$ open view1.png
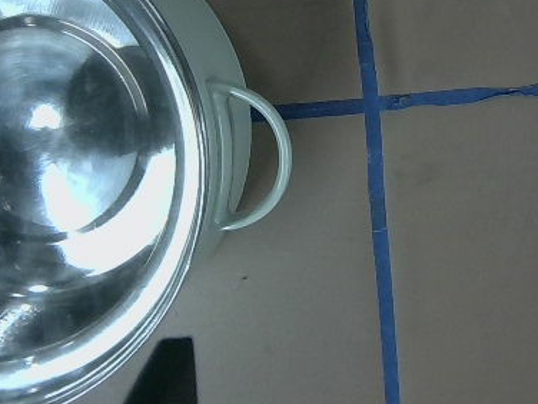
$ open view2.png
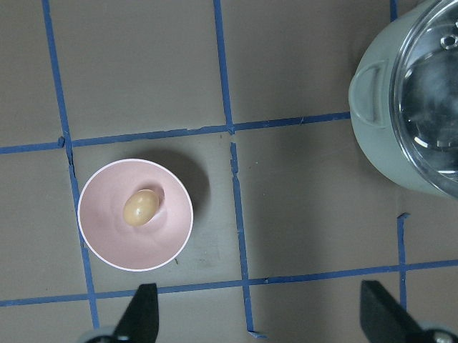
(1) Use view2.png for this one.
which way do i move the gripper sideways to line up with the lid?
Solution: Right
